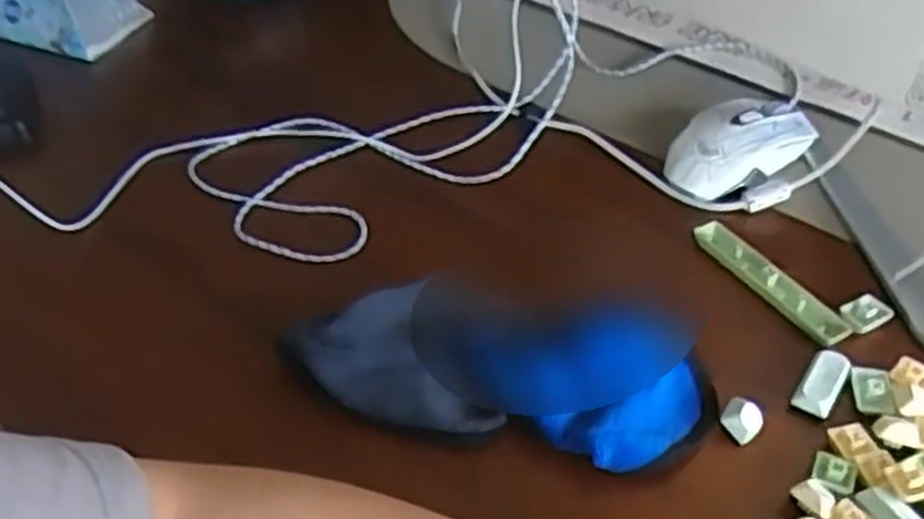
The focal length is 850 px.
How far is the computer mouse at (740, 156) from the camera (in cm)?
58.3
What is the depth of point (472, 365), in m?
0.451
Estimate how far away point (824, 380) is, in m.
0.457
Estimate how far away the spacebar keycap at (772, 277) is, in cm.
51.5
